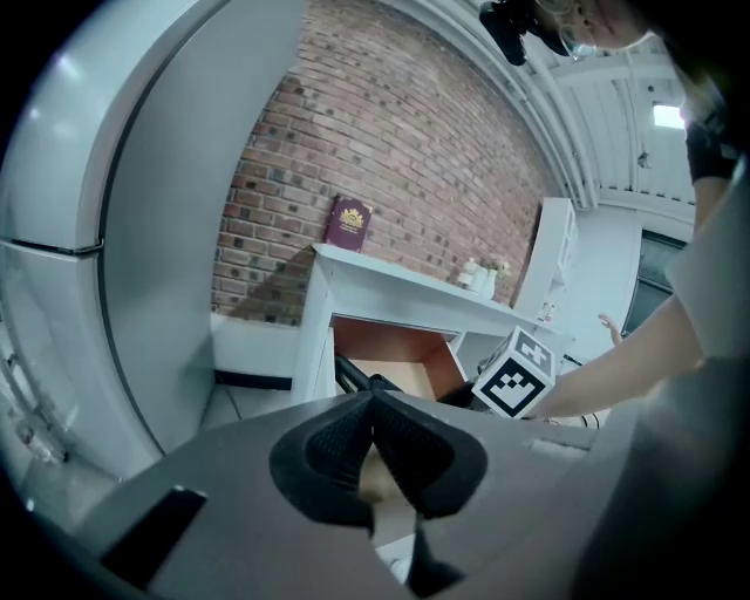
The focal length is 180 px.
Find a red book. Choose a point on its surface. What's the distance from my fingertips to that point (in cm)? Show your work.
Where the fingertips would meet: at (385, 382), depth ≈ 11.0 cm
Red book: at (349, 216), depth ≈ 67.3 cm
Forward = object depth − fingertip depth = 67.3 − 11.0 = 56.3 cm
Right of the fingertips ≈ -10.3 cm
Down from the fingertips ≈ -39.7 cm
Distance = √(forward² + right² + down²) = √(56.3² + (-10.3)² + (-39.7)²) = 69.7 cm
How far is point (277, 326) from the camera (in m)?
0.75
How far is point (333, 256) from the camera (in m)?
0.18
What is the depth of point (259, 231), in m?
0.60
